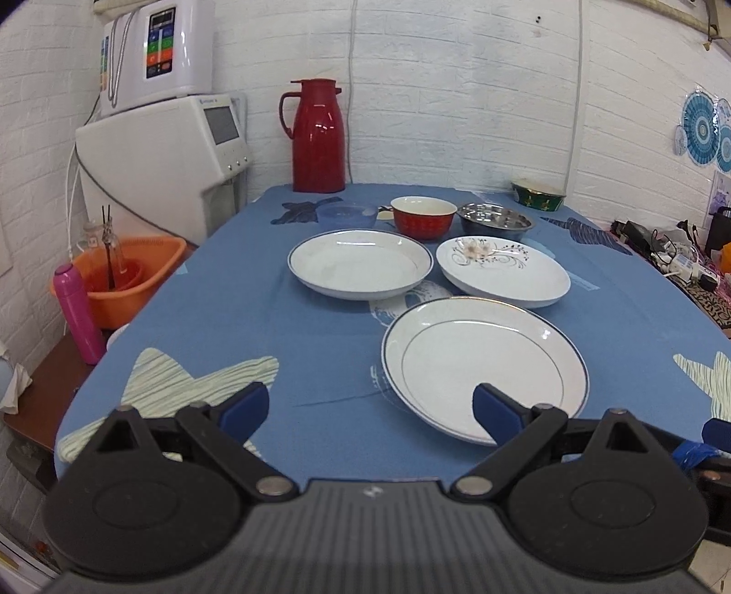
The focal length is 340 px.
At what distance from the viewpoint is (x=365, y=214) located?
63.7cm

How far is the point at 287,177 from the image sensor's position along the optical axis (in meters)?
0.89

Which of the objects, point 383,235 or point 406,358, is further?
point 383,235

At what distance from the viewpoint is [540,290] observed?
0.40 metres

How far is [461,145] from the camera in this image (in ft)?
2.79

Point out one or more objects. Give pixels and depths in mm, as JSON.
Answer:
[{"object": "table", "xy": [229, 311], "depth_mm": 350}]

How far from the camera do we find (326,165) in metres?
0.77

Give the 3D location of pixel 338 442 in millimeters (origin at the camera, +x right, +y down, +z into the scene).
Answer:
(-28, 96, 222)

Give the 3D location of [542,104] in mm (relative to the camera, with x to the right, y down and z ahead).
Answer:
(472, -572, 775)

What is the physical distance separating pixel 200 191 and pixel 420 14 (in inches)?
28.39

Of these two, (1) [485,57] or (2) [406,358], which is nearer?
(2) [406,358]

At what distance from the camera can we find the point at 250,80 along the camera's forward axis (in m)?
0.73

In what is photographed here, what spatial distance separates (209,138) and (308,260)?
0.45 meters

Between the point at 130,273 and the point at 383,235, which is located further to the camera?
the point at 130,273

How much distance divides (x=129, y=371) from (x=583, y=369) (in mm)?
409

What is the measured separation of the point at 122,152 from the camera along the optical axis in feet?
1.91

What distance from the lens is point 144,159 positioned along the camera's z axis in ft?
1.98

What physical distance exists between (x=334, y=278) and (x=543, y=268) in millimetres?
284
